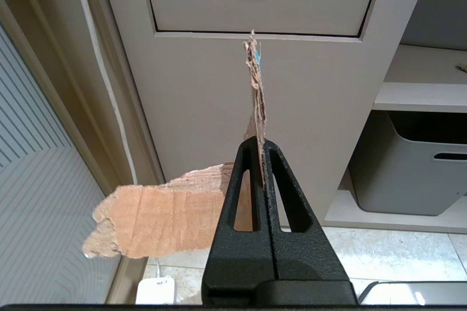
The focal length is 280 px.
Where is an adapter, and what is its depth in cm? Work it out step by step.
Position in the image: (158, 290)
Endpoints: (140, 281), (174, 281)
Size in the image = 174 − 140 = 34 px
Real size ≈ 8.1 cm
Distance = focal length × real size / size in the image = 280 × 8.1 / 34 = 66.7 cm
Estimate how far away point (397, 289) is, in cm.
46.9
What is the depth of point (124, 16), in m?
0.396
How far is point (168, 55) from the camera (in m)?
0.437
